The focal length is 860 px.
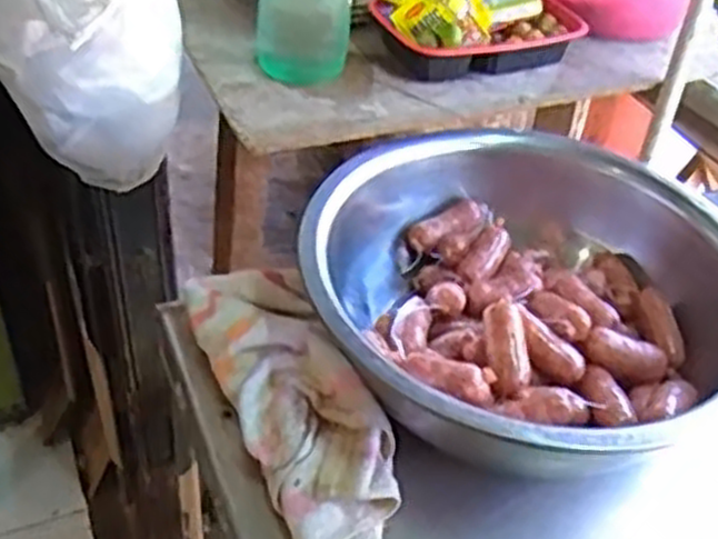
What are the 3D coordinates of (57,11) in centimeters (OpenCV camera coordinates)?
(-23.7, -20.3, 68.4)

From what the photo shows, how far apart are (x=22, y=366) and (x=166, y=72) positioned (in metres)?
0.808

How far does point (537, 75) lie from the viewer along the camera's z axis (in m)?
0.891

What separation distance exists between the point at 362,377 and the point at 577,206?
0.257 metres

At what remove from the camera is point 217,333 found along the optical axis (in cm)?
70.9

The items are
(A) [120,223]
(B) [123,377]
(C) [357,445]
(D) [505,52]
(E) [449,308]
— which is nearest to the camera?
(C) [357,445]

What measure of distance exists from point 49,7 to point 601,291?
1.729ft

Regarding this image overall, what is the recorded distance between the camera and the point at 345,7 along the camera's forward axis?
80.3cm

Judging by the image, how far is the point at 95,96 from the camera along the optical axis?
2.611 ft

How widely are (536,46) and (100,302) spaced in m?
0.670

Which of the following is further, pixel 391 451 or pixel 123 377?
pixel 123 377

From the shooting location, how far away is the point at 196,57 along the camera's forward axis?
2.772 ft

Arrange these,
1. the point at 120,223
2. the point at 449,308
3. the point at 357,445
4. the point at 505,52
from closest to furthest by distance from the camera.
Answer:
1. the point at 357,445
2. the point at 449,308
3. the point at 505,52
4. the point at 120,223

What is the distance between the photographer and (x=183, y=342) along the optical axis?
0.741m

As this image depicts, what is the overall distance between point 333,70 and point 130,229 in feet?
1.367

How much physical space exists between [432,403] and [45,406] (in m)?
1.064

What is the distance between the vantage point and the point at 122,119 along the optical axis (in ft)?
2.689

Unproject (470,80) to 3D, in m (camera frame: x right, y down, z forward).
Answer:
(0.112, -0.190, 0.860)

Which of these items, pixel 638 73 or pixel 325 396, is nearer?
pixel 325 396

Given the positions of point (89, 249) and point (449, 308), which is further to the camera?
point (89, 249)

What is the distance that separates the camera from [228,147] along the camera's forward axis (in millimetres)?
1037

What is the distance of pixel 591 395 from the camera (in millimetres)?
689

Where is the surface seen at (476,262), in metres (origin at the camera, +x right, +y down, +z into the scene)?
(0.107, -0.006, 0.781)
